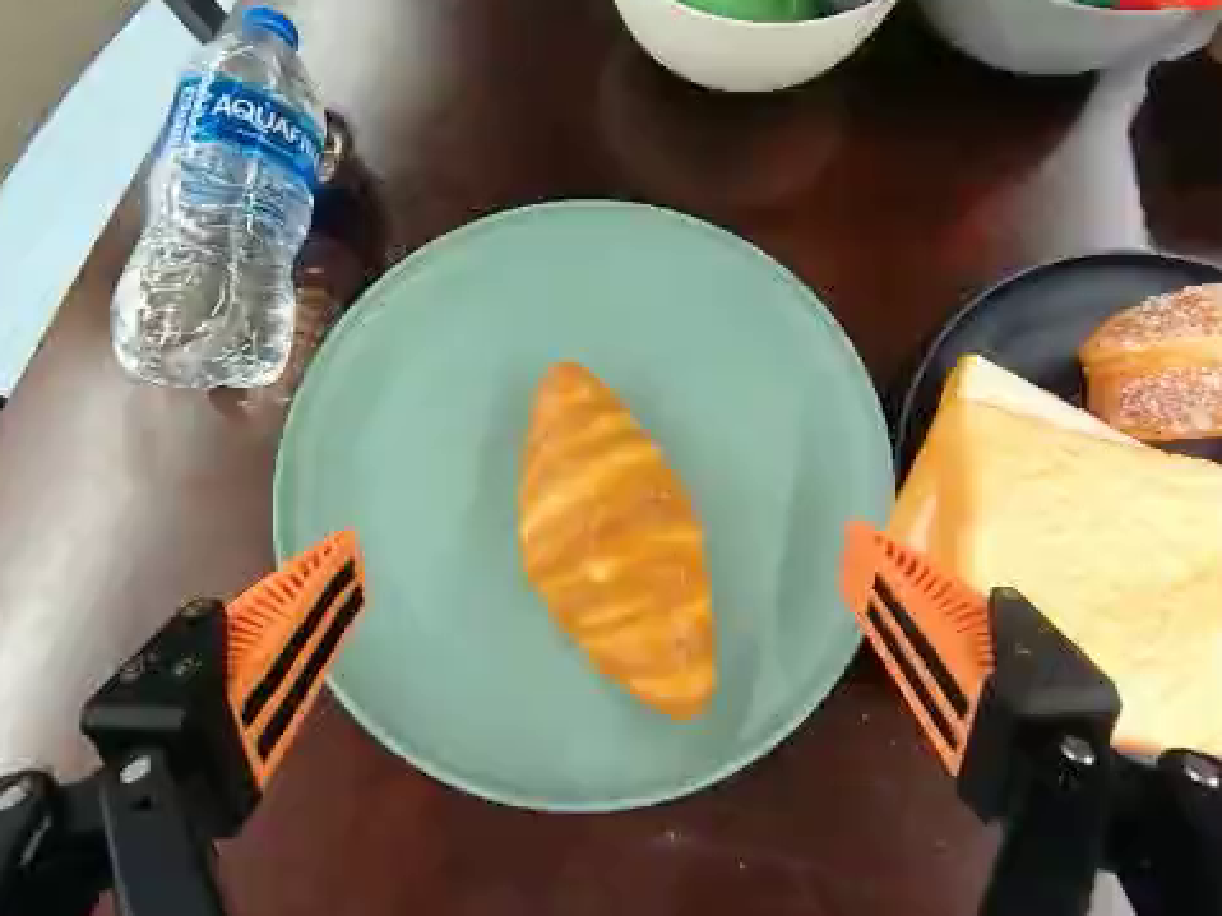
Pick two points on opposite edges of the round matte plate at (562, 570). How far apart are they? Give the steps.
True size ≈ 25.7 cm
Endpoints: (509, 803), (647, 209)
Size in pixels = √((647 - 509)² + (803 - 209)²) = 610 px
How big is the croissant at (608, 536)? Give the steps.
True size ≈ 12.4 cm
Endpoints: (533, 414), (709, 699)
Size in pixels = √((709 - 533)² + (699 - 414)²) = 335 px
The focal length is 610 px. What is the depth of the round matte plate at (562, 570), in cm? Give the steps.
Depth = focal length · true size / size in pixels = 610 · 25.7 / 610 = 25.7 cm
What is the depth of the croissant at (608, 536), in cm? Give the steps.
Depth = focal length · true size / size in pixels = 610 · 12.4 / 335 = 22.6 cm
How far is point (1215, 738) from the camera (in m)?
0.197
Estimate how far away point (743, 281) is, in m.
0.286
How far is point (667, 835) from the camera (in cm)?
22.6
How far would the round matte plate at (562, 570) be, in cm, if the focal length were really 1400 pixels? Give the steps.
Depth = focal length · true size / size in pixels = 1400 · 25.7 / 610 = 59.0 cm
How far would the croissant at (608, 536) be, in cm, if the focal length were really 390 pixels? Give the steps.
Depth = focal length · true size / size in pixels = 390 · 12.4 / 335 = 14.4 cm
